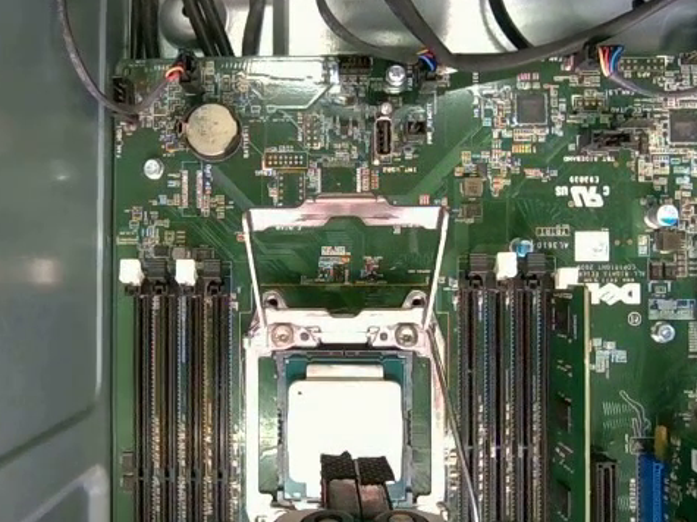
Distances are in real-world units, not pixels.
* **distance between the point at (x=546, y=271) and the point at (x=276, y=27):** 0.15 metres
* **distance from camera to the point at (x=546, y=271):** 0.22 metres
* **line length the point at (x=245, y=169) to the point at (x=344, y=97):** 0.05 metres
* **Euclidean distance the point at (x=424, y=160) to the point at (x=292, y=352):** 0.09 metres
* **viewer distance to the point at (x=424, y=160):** 0.22 metres
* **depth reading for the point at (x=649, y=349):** 0.22 metres
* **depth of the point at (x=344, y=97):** 0.22 metres
